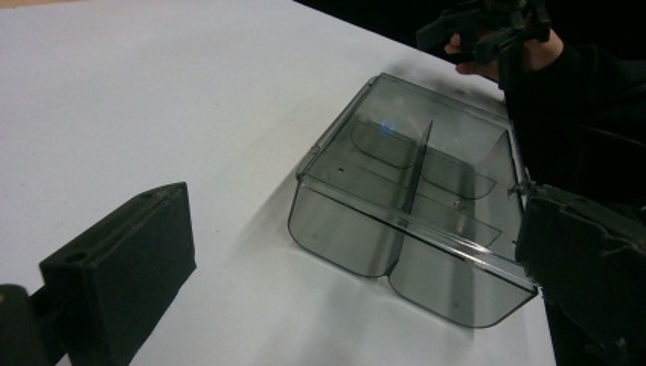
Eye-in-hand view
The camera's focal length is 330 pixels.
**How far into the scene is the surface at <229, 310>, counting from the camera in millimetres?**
153 mm or so.

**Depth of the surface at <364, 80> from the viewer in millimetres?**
The camera is 407 mm from the surface at <364, 80>.

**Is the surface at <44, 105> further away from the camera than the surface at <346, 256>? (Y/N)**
Y

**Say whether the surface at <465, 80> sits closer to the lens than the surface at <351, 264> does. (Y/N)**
N

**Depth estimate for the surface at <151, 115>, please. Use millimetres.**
Maybe 247 mm.

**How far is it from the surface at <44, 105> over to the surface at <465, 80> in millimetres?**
512 mm or so.

